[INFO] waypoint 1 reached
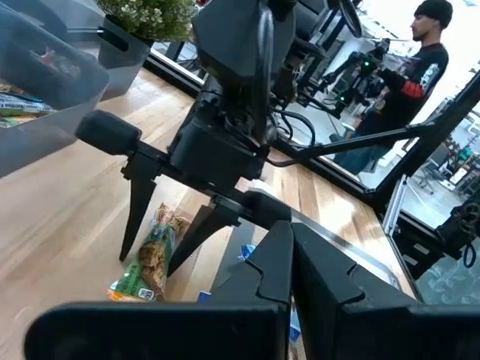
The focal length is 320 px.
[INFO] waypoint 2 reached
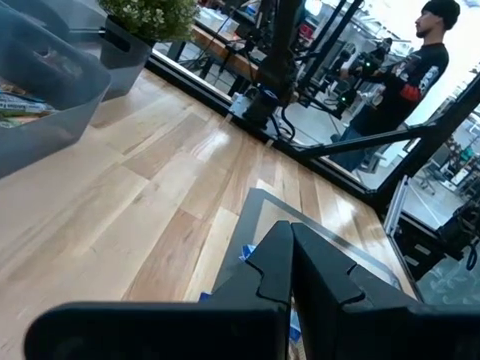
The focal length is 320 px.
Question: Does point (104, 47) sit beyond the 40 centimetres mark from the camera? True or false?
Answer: true

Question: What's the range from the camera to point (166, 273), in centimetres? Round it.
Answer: 30 centimetres

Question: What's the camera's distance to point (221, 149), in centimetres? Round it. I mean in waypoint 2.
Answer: 61 centimetres

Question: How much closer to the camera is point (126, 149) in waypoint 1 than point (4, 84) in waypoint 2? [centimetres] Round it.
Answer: 13 centimetres

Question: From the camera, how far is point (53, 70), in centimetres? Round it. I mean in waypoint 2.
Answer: 39 centimetres

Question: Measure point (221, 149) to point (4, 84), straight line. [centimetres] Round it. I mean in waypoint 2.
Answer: 32 centimetres

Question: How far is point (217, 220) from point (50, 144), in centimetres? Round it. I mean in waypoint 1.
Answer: 20 centimetres

